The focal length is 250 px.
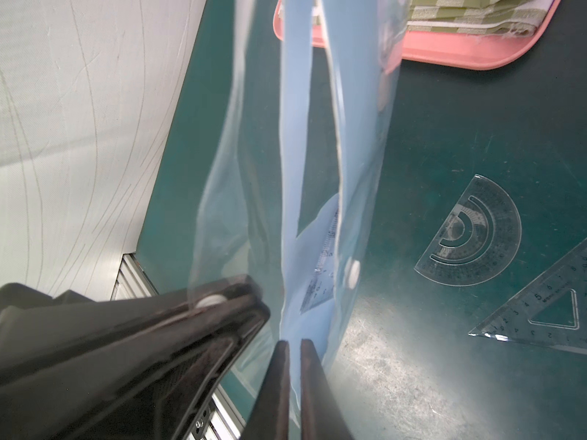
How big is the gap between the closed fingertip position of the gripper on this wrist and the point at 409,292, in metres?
0.197

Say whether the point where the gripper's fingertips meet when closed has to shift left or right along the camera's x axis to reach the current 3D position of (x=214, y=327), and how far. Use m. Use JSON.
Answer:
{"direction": "left", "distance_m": 0.024}

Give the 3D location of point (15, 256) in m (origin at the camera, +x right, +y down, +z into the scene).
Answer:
(-0.522, 0.064, 0.456)

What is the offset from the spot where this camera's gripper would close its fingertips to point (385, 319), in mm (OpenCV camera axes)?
(98, 49, 168)

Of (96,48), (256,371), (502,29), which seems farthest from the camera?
(96,48)

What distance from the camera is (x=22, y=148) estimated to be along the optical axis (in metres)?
0.393

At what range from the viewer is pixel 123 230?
1.932 ft

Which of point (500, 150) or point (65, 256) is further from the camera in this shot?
point (65, 256)

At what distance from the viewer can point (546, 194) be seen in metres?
0.202

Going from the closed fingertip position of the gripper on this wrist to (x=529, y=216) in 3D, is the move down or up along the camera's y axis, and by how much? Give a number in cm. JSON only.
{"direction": "up", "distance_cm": 5.2}

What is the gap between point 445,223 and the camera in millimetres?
239

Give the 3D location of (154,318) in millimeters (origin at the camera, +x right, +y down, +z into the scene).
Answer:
(-42, 28, 75)

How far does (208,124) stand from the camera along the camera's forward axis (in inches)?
17.75

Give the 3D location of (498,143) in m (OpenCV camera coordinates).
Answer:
(0.181, -0.064, 0.220)

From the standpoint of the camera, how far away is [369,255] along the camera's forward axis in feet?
0.907

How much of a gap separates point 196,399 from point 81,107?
535mm

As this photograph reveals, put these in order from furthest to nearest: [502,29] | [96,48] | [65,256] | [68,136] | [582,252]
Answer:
[65,256] → [68,136] → [96,48] → [502,29] → [582,252]

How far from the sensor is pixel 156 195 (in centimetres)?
54.6

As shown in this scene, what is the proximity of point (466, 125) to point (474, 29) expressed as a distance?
83 millimetres

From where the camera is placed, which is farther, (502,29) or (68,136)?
(68,136)

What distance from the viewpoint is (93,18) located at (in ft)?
1.257

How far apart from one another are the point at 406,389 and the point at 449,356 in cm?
5.4

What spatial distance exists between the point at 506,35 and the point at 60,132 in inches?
24.58

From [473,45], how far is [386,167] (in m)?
0.125

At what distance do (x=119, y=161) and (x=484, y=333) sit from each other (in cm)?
63.6

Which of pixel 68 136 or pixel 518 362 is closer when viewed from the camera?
pixel 518 362

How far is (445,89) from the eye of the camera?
0.245m
